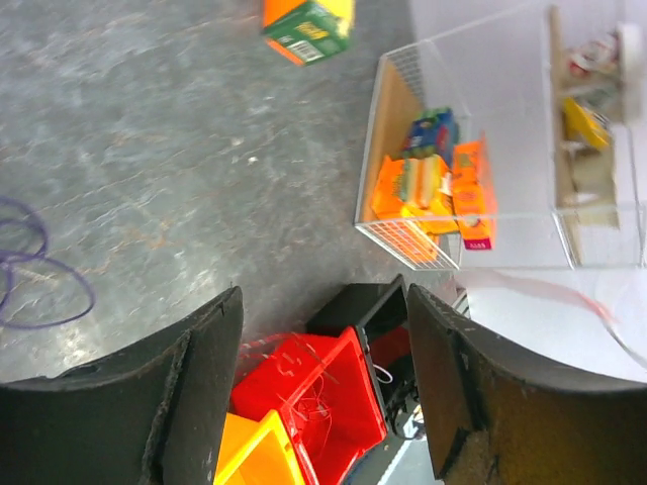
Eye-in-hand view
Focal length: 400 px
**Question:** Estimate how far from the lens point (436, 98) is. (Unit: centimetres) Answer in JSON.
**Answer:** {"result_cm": 73.6}

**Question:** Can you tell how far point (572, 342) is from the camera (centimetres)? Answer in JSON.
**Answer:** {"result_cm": 79.1}

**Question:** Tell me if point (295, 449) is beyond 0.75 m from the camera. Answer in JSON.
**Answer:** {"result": false}

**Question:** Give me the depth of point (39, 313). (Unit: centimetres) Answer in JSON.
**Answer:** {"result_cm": 25.2}

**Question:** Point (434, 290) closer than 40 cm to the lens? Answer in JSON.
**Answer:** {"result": false}

